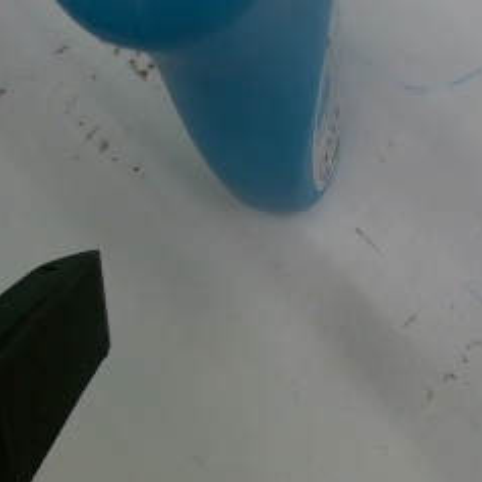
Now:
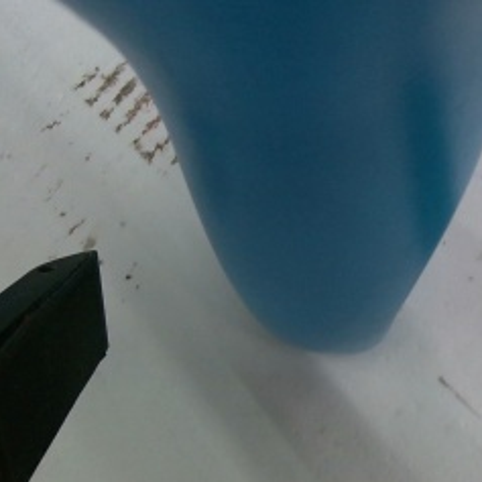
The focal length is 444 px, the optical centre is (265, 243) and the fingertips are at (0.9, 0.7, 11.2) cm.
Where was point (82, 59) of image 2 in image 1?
out of view
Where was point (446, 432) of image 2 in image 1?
[359, 263]
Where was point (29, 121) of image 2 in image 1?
[43, 45]
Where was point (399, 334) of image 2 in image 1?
[330, 200]
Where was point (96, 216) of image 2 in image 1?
[107, 124]
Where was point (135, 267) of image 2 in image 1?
[140, 161]
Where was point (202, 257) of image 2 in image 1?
[190, 153]
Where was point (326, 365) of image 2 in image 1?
[279, 223]
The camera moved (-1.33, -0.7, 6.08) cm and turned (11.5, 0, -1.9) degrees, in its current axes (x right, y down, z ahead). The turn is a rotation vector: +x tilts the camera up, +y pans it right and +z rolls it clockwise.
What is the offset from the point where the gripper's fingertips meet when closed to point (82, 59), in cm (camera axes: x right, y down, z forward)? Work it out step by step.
In image 1: out of view, so can't triangulate
Depth ≈ 20.7 cm
Right of the camera = (x - centre x) × depth / focal length = (82 - 265) × 20.7 / 444 = -8.5 cm
Down from the camera = (y - centre y) × depth / focal length = (59 - 243) × 20.7 / 444 = -8.6 cm
Offset = (right, down, depth) - fingertips = (-8.5, -8.6, 20.7) - (0.9, 0.7, 11.2) = (-9.4, -9.3, 9.5) cm
Between the fingers? no
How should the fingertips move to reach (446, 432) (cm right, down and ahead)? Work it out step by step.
In image 1: (359, 263)
Lens distortion: small
Without the rotation = (359, 263) rotated by (-11.5, 0, 1.9) degrees = (360, 358)
Parallax in x = 360 - 446 = -86 px
Pixels from centre = 360 - 265 = 95 px
Depth = (focal length × move right - pixels from centre × move ahead) / parallax = (444 × (-1.33) - 95 × 6.08) / (-86) = (-590.52 - 577.6) / (-86) = -1168.12 / (-86) = 13.6 cm
Right of the camera = (x - centre x) × depth / focal length = (446 - 265) × 13.6 / 444 = 5.5 cm
Down from the camera = (y - centre y) × depth / focal length = (432 - 243) × 13.6 / 444 = 5.8 cm
Offset = (right, down, depth) - fingertips = (5.5, 5.8, 13.6) - (0.9, 0.7, 11.2) = (4.6, 5.1, 2.4) cm
Between the fingers? no
